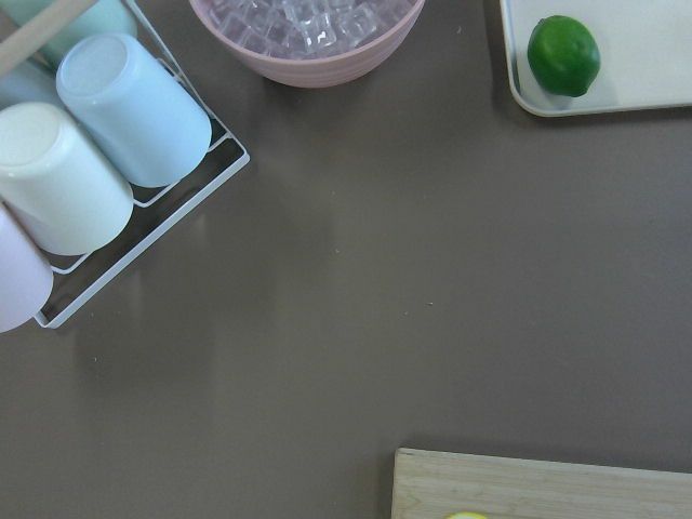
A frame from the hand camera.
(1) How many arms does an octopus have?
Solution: Eight
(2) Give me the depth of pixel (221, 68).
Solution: 46.9 cm
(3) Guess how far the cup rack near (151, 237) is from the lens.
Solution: 43.6 cm
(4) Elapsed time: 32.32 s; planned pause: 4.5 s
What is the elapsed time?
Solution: 32.32 s
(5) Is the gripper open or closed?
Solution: Can't tell, no gripper is visible
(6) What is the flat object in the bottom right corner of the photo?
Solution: A wooden board
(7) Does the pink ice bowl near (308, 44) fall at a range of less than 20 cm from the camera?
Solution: no
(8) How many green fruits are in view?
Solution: One
